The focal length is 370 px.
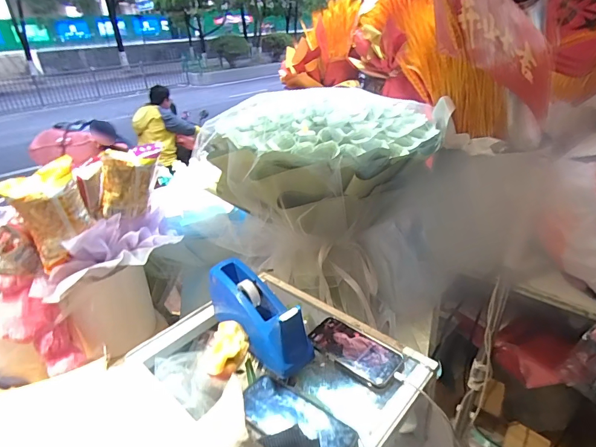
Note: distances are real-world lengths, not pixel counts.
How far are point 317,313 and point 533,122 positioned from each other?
524mm

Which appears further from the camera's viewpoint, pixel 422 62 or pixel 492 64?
pixel 422 62

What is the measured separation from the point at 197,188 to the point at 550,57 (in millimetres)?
1399

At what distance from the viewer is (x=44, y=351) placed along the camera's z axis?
86.3 cm

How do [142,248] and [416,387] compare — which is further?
[142,248]

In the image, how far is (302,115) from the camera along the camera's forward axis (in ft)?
2.398

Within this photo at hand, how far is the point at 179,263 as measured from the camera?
112.6cm

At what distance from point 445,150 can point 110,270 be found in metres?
0.790

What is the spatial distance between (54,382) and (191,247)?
51.7 cm

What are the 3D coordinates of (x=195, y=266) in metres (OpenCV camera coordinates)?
(-0.308, 0.129, 1.131)

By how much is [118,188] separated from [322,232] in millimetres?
486

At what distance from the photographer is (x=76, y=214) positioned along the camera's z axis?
78.0 centimetres

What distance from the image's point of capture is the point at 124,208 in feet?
2.915

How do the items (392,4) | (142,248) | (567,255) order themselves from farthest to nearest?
(392,4)
(142,248)
(567,255)

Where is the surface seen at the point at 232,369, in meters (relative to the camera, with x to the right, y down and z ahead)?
(-0.095, 0.211, 0.542)

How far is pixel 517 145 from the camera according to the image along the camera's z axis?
710 millimetres

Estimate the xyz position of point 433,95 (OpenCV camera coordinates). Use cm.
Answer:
(27.7, -26.1, 76.5)

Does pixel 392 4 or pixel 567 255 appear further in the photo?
pixel 392 4

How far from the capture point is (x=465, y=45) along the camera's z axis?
0.608 metres

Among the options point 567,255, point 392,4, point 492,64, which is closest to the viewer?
point 492,64

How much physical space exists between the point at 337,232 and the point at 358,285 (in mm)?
120

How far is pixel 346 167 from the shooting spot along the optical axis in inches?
24.13

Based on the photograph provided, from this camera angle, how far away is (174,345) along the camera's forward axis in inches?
25.96
